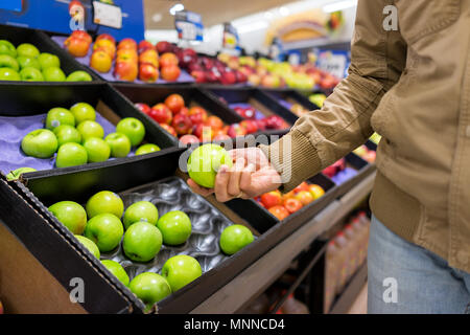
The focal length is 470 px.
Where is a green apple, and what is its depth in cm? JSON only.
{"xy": [207, 163], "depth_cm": 85.7}
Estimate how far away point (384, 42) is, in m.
0.821
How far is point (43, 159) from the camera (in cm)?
104.5
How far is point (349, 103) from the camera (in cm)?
86.0
